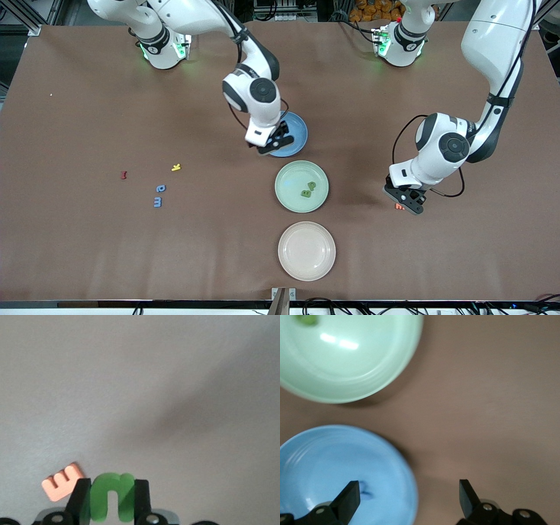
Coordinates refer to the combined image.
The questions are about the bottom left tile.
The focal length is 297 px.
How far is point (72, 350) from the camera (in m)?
0.247
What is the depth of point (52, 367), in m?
0.249
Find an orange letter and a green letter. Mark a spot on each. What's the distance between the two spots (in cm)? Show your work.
Orange letter: at (62, 482), depth ≈ 24.4 cm
Green letter: at (101, 495), depth ≈ 15.0 cm
Offset in the image plane ≈ 4.6 cm
Depth offset = 24.4 - 15.0 = 9.4 cm
Straight-line distance = sqrt(offset in the image plane^2 + depth offset^2) = sqrt(4.6^2 + 9.4^2) = 10.5 cm
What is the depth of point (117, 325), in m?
0.244
